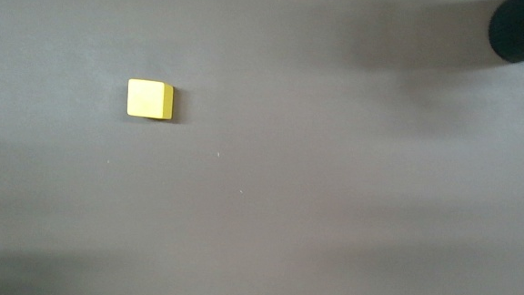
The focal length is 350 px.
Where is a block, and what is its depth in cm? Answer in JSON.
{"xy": [149, 100], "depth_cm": 48.3}
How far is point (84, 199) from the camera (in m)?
0.56
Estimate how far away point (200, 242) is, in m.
0.57
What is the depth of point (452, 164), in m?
0.55
